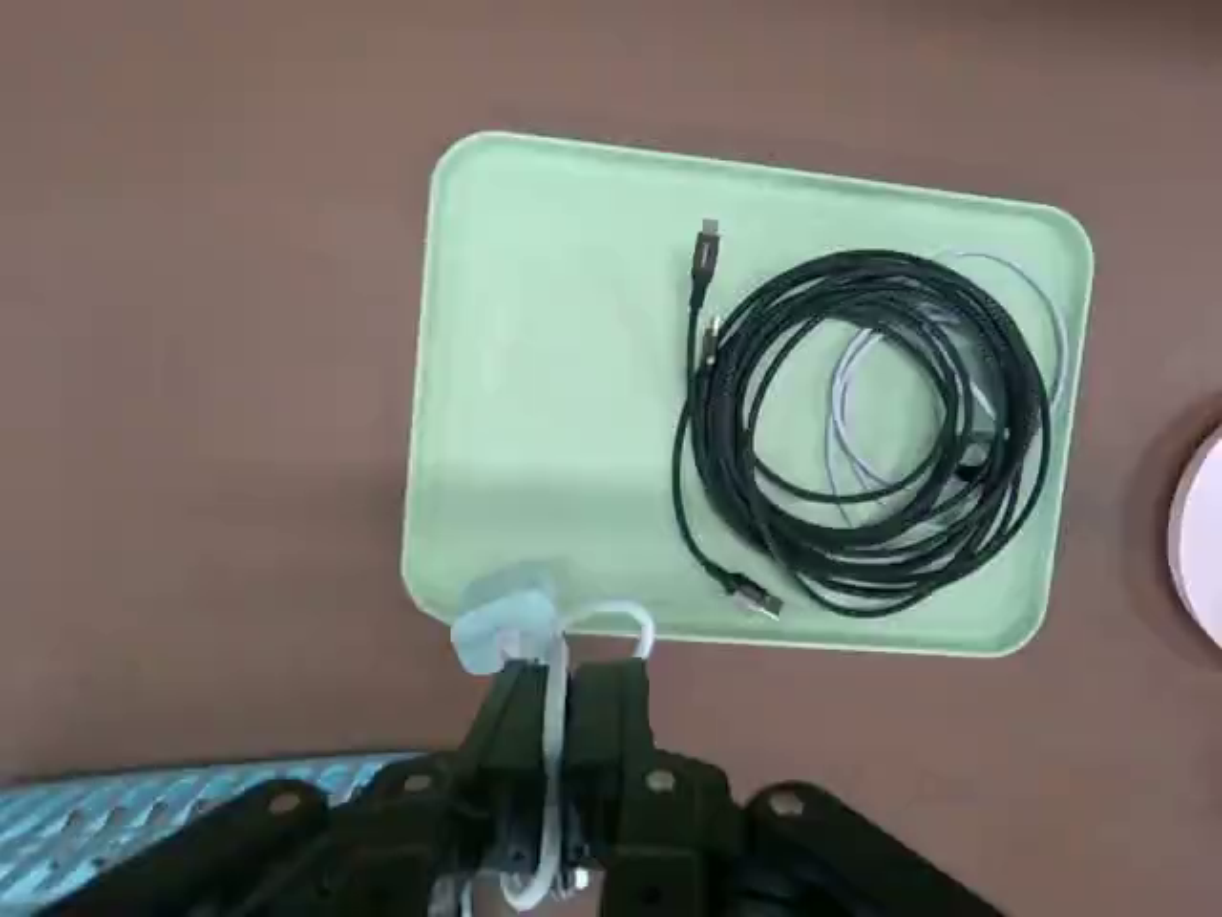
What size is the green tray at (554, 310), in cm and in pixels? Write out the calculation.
Real size ≈ 37.9 cm
Opposite edges: (417, 371), (1069, 428)
Apparent size = √((1069 - 417)² + (428 - 371)²) = 654 px
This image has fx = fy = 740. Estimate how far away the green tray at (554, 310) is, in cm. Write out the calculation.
Depth = focal length × real size / apparent size = 740 × 37.9 / 654 = 42.9 cm
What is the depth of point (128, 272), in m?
0.382
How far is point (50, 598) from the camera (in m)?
0.392
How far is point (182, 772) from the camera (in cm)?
39.7
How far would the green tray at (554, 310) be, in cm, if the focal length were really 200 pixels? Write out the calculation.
Depth = focal length × real size / apparent size = 200 × 37.9 / 654 = 11.6 cm
